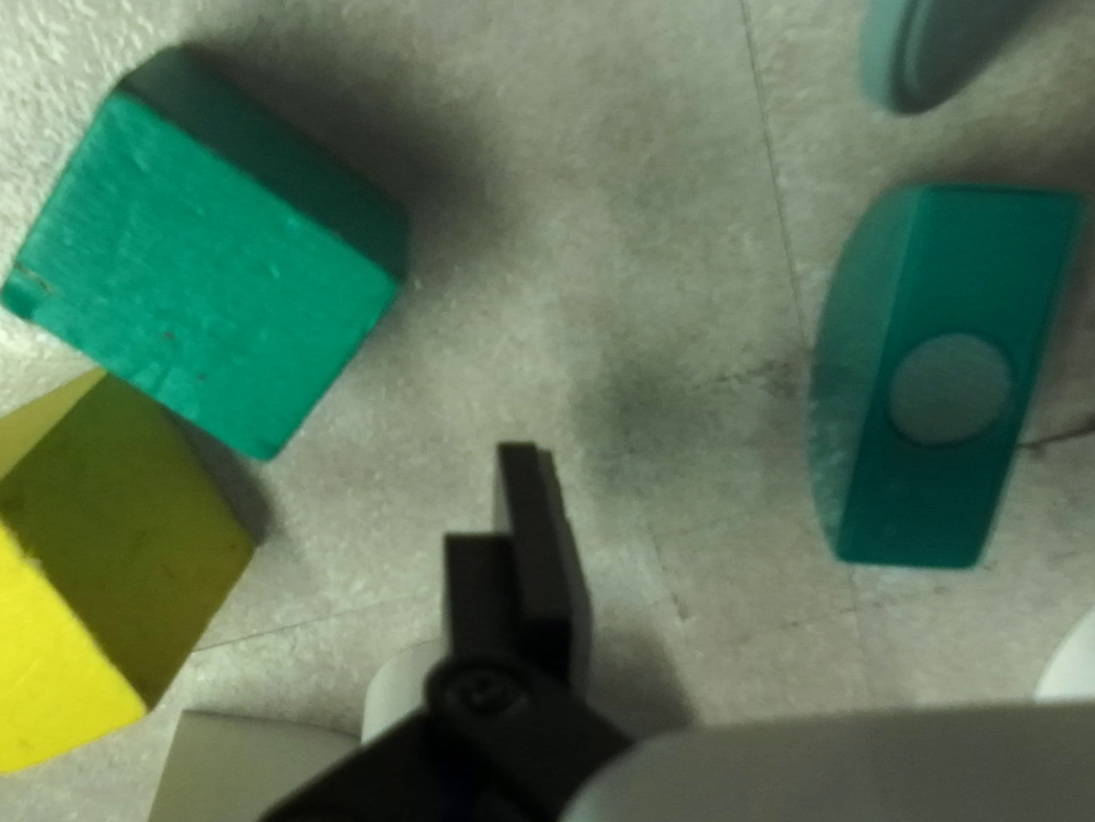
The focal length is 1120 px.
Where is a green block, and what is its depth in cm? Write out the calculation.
Pixel: (212, 253)
Edge pixels: (68, 163), (361, 342)
Span in pixels = √((361 - 68)² + (342 - 163)²) = 343 px
Actual span ≈ 4.0 cm
Distance = focal length × actual span / span in pixels = 1120 × 4.0 / 343 = 13.1 cm
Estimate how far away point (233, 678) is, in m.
0.204
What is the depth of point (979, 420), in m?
0.145
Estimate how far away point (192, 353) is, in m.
0.139
